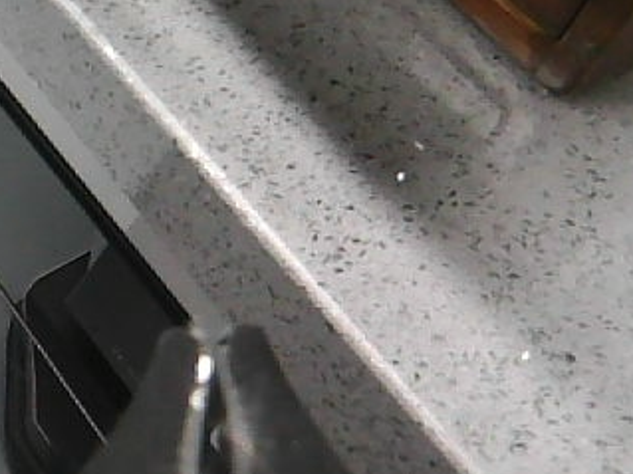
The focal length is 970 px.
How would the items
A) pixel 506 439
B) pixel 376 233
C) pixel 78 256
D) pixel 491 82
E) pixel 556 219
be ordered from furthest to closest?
1. pixel 78 256
2. pixel 491 82
3. pixel 556 219
4. pixel 376 233
5. pixel 506 439

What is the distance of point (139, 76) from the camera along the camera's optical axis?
26.0cm

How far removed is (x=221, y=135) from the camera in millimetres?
256

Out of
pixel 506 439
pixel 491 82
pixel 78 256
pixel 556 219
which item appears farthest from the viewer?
pixel 78 256

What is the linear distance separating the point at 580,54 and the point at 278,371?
8.77 inches

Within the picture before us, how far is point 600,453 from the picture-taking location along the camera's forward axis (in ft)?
0.765

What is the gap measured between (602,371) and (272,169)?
94 millimetres

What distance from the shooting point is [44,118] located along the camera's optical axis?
12.20 inches

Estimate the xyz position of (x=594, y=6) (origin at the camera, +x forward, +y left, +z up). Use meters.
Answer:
(0.288, -0.080, 0.067)

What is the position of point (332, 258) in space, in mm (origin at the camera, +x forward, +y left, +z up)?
(243, -4, -5)

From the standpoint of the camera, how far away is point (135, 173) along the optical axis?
0.891 feet

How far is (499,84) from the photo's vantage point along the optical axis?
303mm

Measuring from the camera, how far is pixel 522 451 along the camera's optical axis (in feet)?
0.744

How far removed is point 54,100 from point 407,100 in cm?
10.7

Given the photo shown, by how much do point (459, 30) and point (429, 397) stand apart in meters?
0.136

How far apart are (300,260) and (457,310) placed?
0.040 meters

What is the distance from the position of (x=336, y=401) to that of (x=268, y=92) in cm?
8.7

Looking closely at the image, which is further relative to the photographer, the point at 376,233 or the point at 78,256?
the point at 78,256

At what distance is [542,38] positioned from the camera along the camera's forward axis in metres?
0.303

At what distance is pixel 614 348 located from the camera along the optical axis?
254mm

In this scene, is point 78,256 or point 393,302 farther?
point 78,256

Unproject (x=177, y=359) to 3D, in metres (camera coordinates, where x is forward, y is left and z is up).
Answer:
(0.103, 0.015, -0.013)

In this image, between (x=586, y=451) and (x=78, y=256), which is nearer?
(x=586, y=451)
